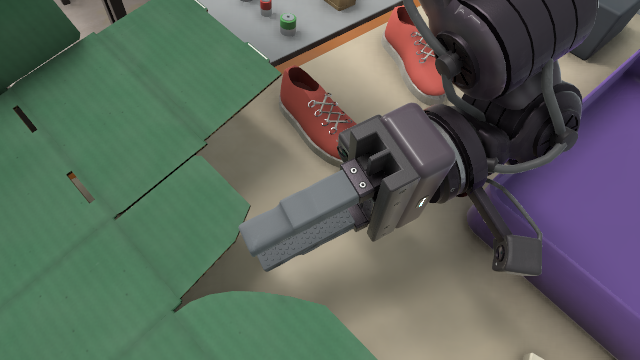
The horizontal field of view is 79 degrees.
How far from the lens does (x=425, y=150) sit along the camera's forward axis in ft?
0.734

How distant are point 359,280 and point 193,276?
14.9 centimetres

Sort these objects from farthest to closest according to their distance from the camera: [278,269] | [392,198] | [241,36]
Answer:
[241,36] > [278,269] > [392,198]

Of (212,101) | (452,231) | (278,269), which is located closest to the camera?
(212,101)

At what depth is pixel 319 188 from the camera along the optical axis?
23.9cm

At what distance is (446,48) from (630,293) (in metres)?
0.300

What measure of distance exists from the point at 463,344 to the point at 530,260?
4.50 inches

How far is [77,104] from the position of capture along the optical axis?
32.3cm

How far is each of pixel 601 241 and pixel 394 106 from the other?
257 millimetres

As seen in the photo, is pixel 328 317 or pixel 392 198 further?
pixel 328 317

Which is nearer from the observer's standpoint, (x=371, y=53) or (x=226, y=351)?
(x=226, y=351)

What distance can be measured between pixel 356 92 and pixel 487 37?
0.274 metres

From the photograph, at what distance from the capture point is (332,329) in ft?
0.816

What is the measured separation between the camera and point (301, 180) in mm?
402

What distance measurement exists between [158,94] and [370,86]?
26.2 centimetres

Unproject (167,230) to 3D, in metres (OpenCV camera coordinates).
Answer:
(-0.109, 0.036, 0.278)

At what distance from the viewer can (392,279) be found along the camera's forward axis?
1.148ft

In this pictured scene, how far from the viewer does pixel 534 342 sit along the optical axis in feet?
1.079

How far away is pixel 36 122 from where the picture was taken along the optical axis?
318 millimetres

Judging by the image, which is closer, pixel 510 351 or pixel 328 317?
pixel 328 317

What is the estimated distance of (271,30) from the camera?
0.537 meters

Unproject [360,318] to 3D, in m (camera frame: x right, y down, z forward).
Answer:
(0.034, 0.117, 0.328)

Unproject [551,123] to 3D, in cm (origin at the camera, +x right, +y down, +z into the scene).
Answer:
(15.2, -3.7, 25.6)
